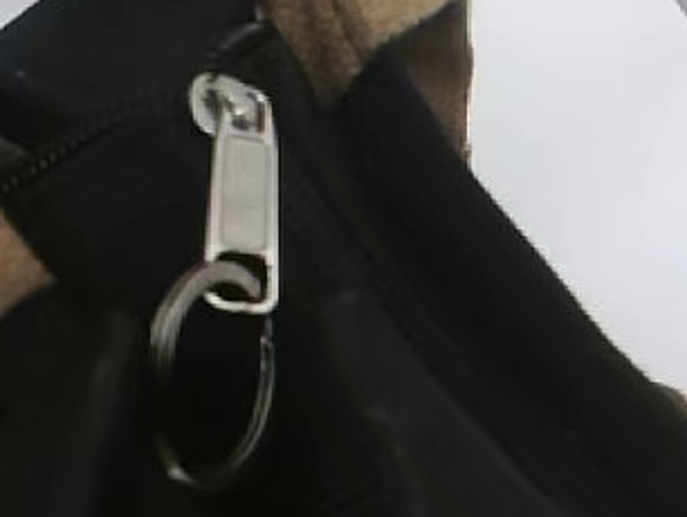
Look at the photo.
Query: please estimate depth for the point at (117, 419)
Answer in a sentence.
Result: From the viewpoint of this photo, the point at (117, 419) is 9.6 cm away.
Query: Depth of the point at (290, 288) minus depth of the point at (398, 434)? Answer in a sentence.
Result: The point at (290, 288) is farther from the camera than the point at (398, 434) by 3.3 cm.
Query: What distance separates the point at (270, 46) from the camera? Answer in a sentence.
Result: From the lens, the point at (270, 46) is about 14.8 cm away.
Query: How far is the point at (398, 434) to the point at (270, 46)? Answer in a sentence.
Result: Going straight from the point at (398, 434) to the point at (270, 46) covers 7.1 cm.
